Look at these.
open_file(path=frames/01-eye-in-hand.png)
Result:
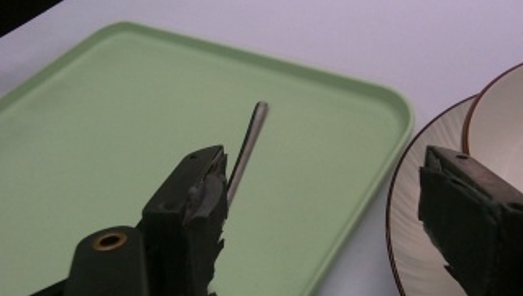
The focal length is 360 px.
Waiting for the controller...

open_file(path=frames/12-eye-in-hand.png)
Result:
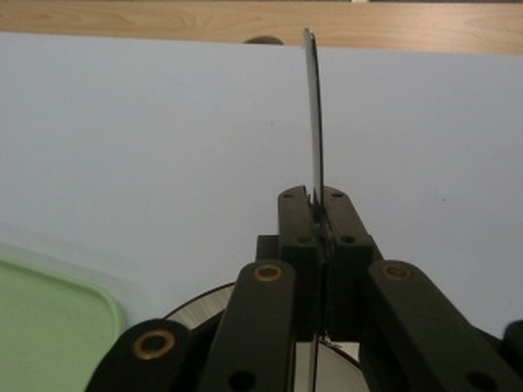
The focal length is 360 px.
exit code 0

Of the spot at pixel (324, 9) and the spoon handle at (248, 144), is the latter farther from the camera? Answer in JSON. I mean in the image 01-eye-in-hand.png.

{"answer": false}

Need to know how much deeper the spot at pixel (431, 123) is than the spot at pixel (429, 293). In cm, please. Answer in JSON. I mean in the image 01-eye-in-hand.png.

{"answer_cm": 4.9}

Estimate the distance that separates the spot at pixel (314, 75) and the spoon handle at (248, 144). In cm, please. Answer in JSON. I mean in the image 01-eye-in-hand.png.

{"answer_cm": 7.5}

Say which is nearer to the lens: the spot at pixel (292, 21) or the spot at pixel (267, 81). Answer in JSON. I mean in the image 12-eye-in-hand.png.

{"answer": "spot at pixel (267, 81)"}

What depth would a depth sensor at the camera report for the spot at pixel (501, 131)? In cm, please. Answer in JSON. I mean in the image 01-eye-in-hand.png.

{"answer_cm": 16.9}

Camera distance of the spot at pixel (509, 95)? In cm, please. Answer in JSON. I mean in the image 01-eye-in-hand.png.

{"answer_cm": 16.4}

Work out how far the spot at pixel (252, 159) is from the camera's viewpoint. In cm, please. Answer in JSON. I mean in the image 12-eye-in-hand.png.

{"answer_cm": 24.8}

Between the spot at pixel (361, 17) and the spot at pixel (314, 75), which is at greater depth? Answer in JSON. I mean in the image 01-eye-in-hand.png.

{"answer": "spot at pixel (361, 17)"}

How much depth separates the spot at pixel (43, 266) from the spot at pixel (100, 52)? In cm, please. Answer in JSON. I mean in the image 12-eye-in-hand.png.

{"answer_cm": 12.2}

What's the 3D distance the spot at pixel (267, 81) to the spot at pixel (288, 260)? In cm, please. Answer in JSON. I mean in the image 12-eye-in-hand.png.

{"answer_cm": 23.2}

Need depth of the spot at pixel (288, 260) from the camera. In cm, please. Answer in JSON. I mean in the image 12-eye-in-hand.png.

{"answer_cm": 8.0}

